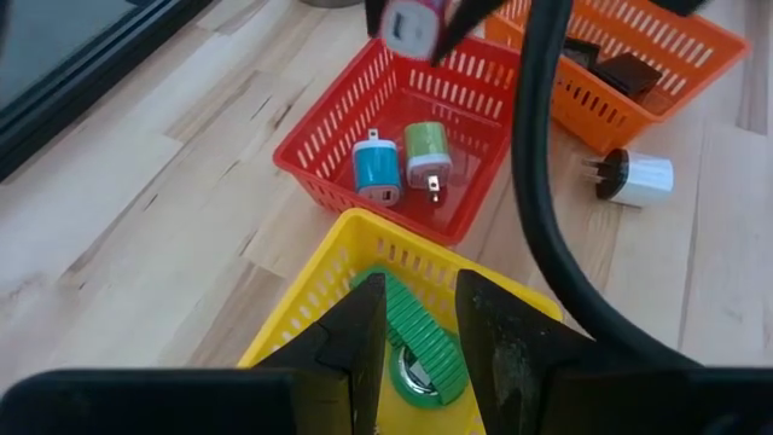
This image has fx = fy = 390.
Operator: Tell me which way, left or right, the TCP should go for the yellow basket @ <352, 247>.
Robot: left
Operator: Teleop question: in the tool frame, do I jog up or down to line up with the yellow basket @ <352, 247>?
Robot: down
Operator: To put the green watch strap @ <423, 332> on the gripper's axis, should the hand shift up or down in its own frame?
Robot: down
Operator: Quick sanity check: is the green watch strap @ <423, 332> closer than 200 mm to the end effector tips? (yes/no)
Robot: yes
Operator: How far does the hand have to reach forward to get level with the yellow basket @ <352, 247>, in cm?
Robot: 9.2
